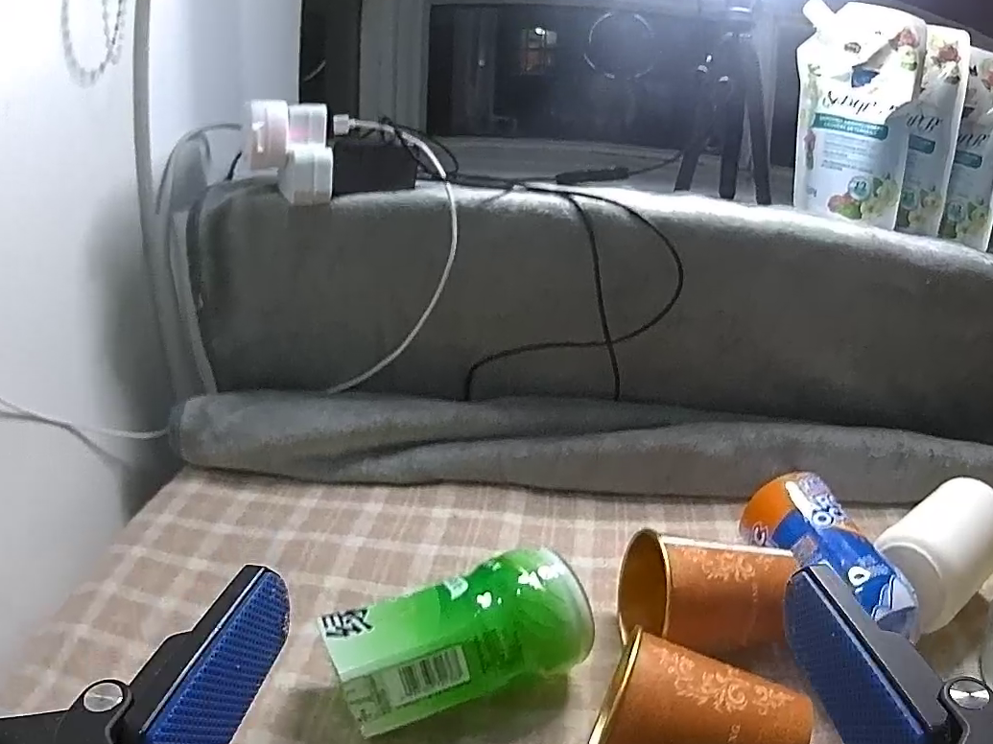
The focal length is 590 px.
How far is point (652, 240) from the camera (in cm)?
38.6
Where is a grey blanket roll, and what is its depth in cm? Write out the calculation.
Location: (535, 442)
Edges: (638, 495), (642, 406)
Size in the image = sqrt((642 - 638)^2 + (495 - 406)^2) = 89 px
Actual size ≈ 6.5 cm
Distance from the camera = focal length * actual size / size in the image = 590 * 6.5 / 89 = 43.1 cm
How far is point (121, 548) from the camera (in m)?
0.323
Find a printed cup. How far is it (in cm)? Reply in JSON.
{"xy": [690, 724], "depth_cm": 19.3}
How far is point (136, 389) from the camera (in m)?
0.417
